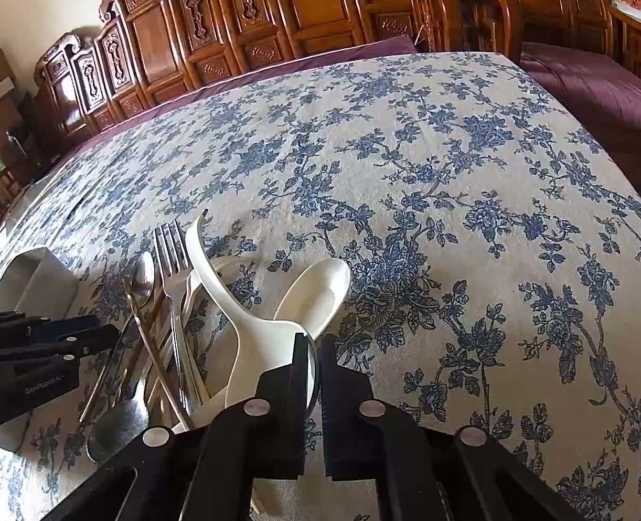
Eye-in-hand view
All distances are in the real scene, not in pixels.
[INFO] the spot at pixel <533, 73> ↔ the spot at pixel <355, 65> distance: 0.41 metres
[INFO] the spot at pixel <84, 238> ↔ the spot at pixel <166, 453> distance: 0.39 metres
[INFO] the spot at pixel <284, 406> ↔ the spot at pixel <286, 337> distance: 0.07 metres
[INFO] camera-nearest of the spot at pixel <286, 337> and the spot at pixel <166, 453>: the spot at pixel <166, 453>
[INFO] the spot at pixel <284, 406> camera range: 0.08 metres
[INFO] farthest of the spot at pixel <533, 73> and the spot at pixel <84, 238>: the spot at pixel <533, 73>
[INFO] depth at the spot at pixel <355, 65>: 0.46 metres
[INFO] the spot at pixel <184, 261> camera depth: 0.24 metres
